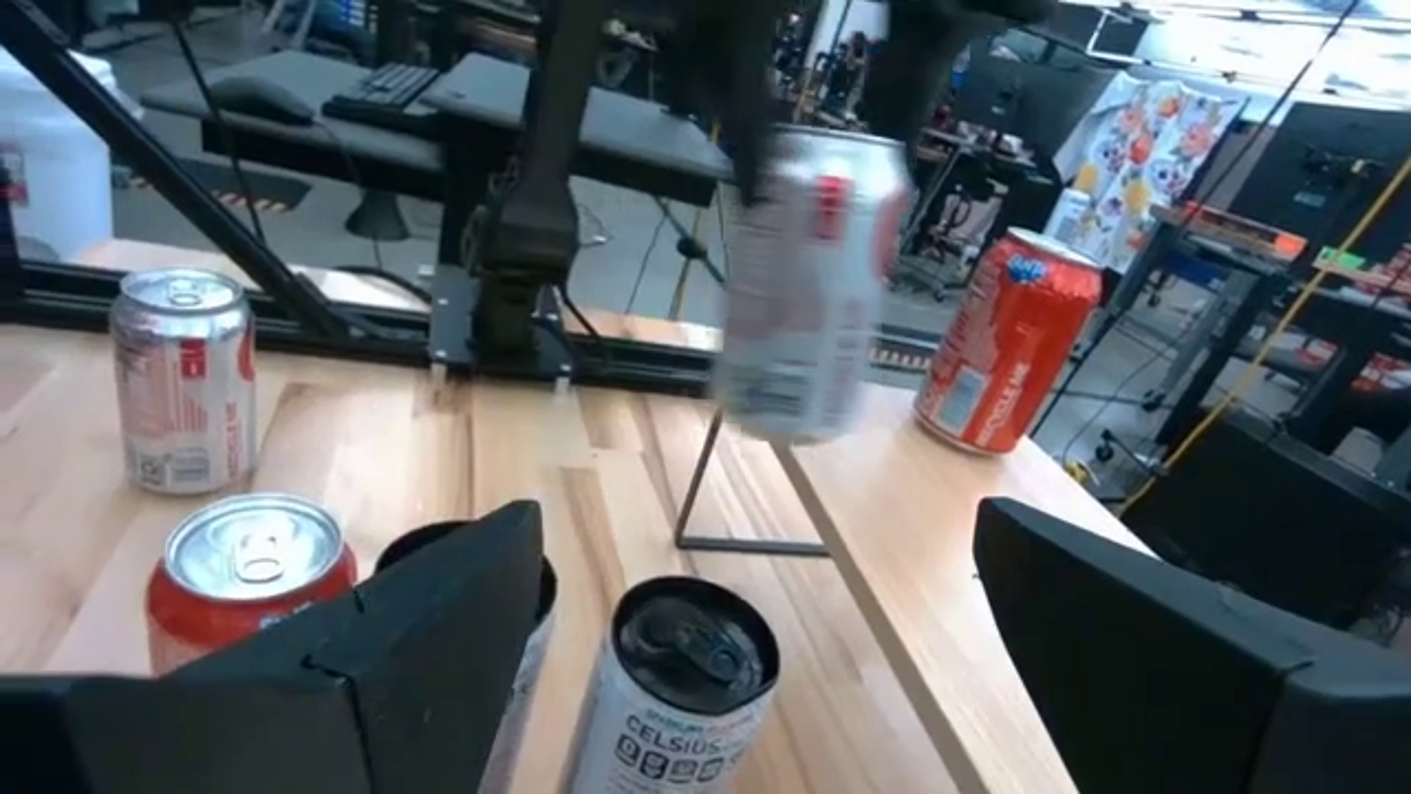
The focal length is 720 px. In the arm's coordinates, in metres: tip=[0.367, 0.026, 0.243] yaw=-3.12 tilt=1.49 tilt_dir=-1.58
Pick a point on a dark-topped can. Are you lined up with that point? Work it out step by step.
Dark-topped can: at (688, 676)
Spot straight below the gripper: below the image
Offset right in the image ≈ 0.012 m
Offset up in the image ≈ 0.065 m
Image right, in the arm's axes = (cos(yaw), sin(yaw)) = (cos(-3.12), sin(-3.12)) = (-1.000, -0.022)
Image up, in the arm's axes = (-sin(yaw), cos(yaw)) = (0.022, -1.000)
Move = offset right × image right + offset up × image up = 0.012 × (-1.000, -0.022) + 0.065 × (0.022, -1.000) = (-0.011, -0.065) m
New position = tip + move = (0.367, 0.026) + (-0.011, -0.065) = (0.356, -0.039) m
Length of the move = √((-0.011)² + (-0.065)²) = 0.066 m
Lined up (within 0.02 m)? 0.066 ≥ 0.02, so no
